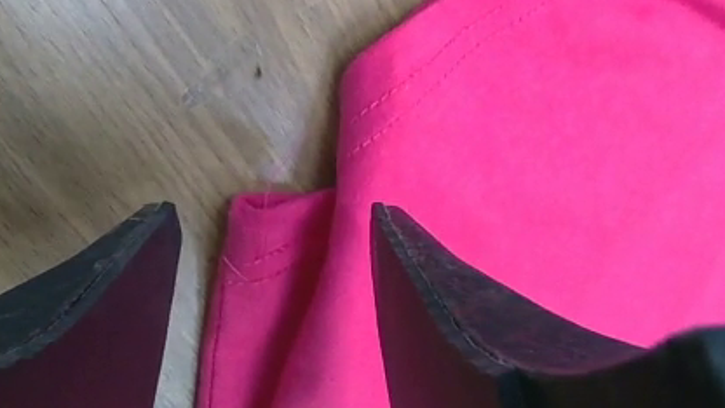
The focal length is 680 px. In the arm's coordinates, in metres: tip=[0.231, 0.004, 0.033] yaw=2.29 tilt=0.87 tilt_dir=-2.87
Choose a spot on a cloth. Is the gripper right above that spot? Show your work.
Cloth: at (614, 119)
Where the gripper would land: (232, 199)
Gap right in the picture ≈ 0.133 m
Gap up in the picture ≈ 0.015 m
Picture right, in the arm's axes = (cos(yaw), sin(yaw)) = (cos(2.29), sin(2.29)) = (-0.659, 0.752)
Picture up, in the arm's axes = (-sin(yaw), cos(yaw)) = (-0.752, -0.659)
Move = gap right * picture right + gap up * picture up = 0.133 * (-0.659, 0.752) + 0.015 * (-0.752, -0.659) = (-0.099, 0.090) m
Goal = tip + move = (0.231, 0.004) + (-0.099, 0.090) = (0.132, 0.094) m
Distance to move = sqrt((-0.099)^2 + 0.090^2) = 0.134 m
Lined up (within 0.02 m)? 0.134 >= 0.02, so no
